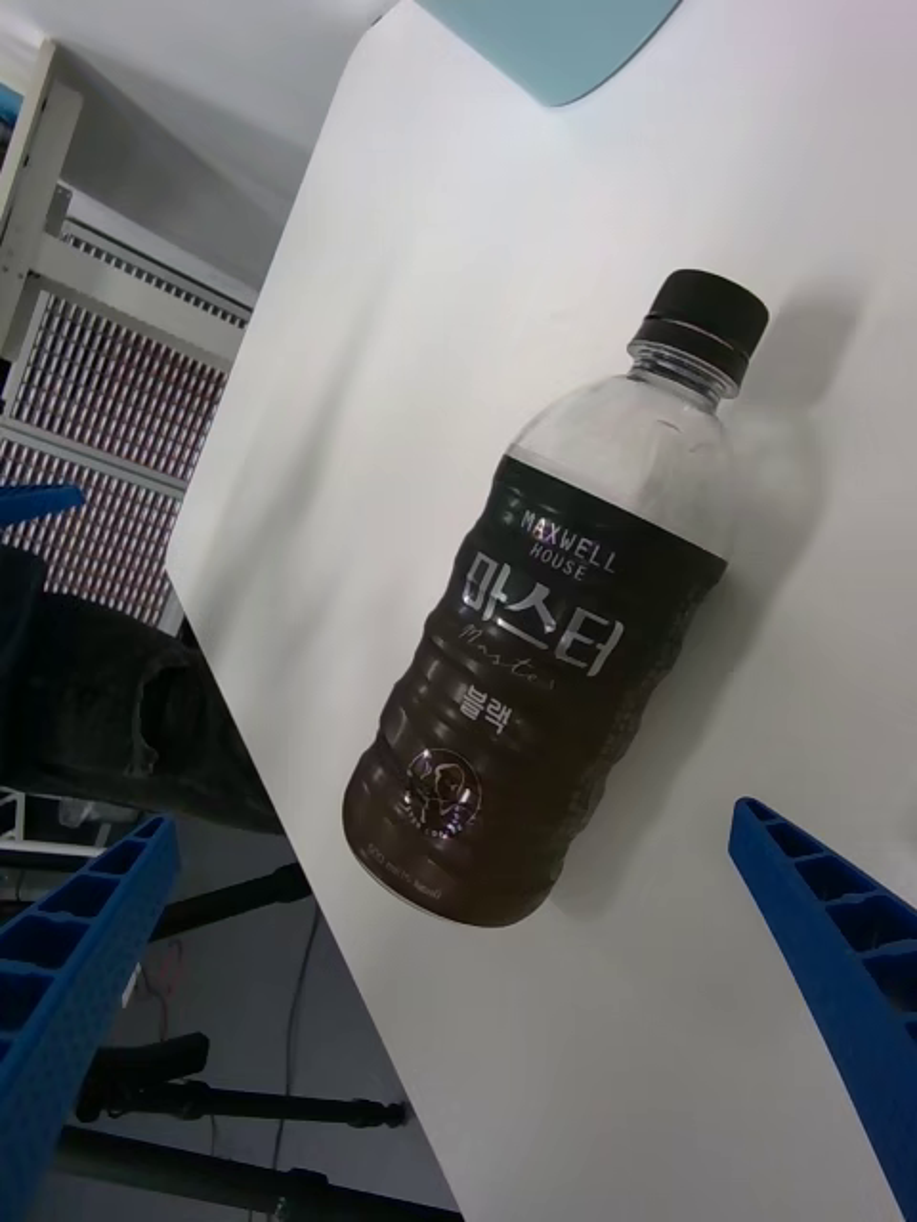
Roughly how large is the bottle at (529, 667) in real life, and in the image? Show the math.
Actual span ≈ 18.2 cm
Endpoints: (405, 897), (737, 284)
Span in pixels = √((737 - 405)² + (897 - 284)²) = 697 px
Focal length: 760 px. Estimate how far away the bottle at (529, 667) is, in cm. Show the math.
Depth = focal length · actual span / span in pixels = 760 · 18.2 / 697 = 19.8 cm
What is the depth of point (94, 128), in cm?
156.2
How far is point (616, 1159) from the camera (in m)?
0.20
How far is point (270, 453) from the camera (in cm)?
63.2
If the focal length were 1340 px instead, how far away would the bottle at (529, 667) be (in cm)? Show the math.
Depth = focal length · actual span / span in pixels = 1340 · 18.2 / 697 = 35.0 cm
